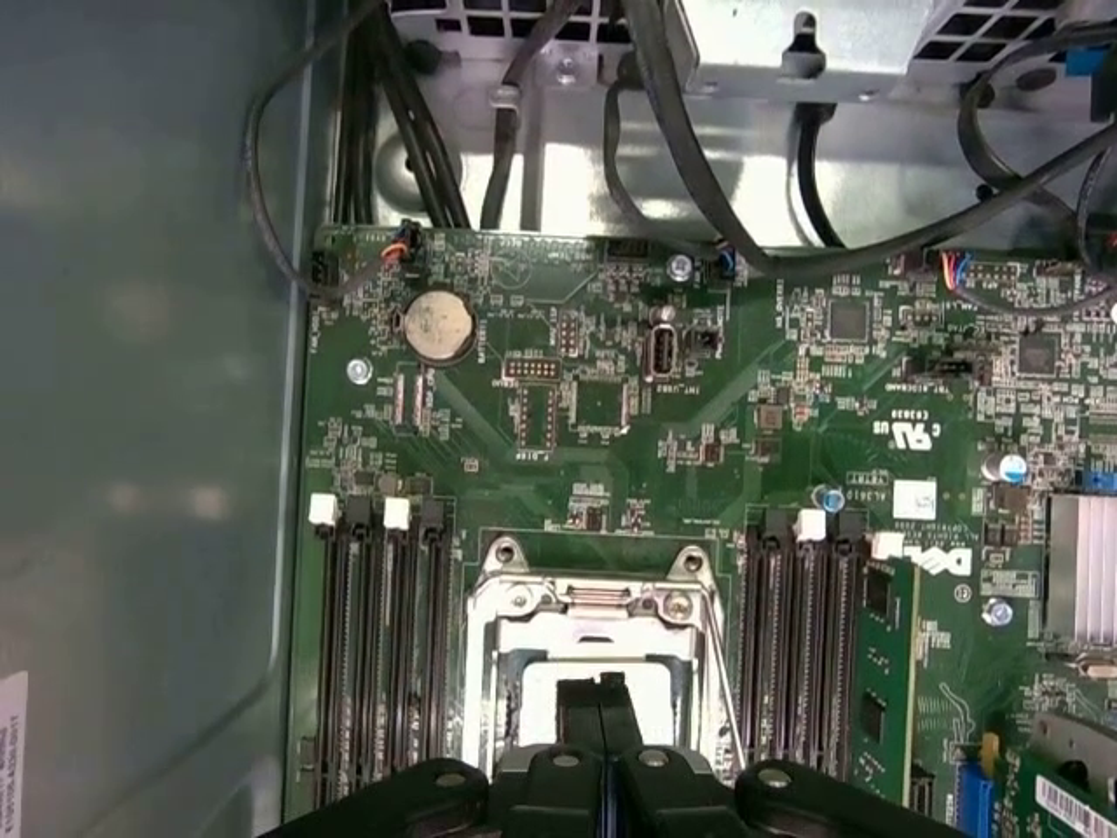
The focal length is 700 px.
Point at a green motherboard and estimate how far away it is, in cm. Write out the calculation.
Location: (611, 402)
Edge pixels: (304, 521), (1047, 545)
Size in pixels = √((1047 − 304)² + (545 − 521)²) = 743 px
Actual size ≈ 21.8 cm
Distance = focal length × actual size / size in pixels = 700 × 21.8 / 743 = 20.5 cm
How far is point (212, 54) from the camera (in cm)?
15.1
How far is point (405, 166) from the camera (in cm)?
22.3
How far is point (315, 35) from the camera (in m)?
0.20
